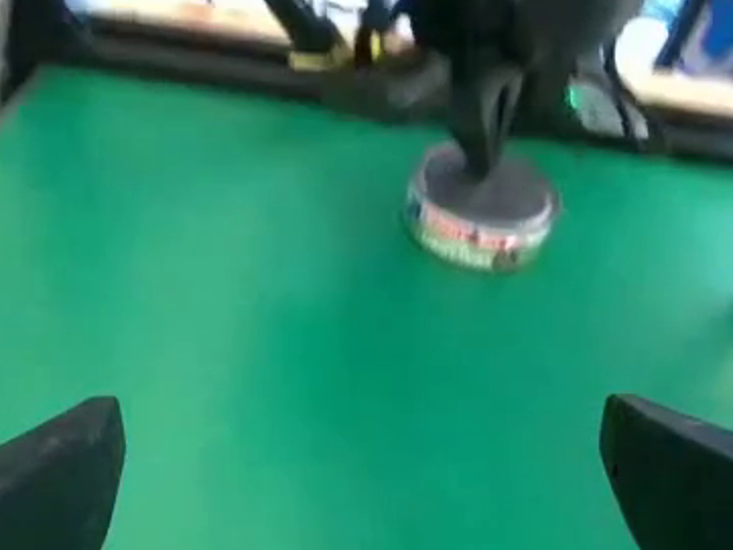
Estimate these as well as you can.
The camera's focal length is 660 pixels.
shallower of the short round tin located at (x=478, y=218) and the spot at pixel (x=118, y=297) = the spot at pixel (x=118, y=297)
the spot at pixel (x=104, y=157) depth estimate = 39.8cm
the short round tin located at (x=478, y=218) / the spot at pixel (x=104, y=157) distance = 22.9cm
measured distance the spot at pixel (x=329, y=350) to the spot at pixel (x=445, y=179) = 13.6cm
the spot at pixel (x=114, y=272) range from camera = 32.3cm
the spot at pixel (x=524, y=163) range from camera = 41.9cm
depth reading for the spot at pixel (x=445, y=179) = 39.2cm
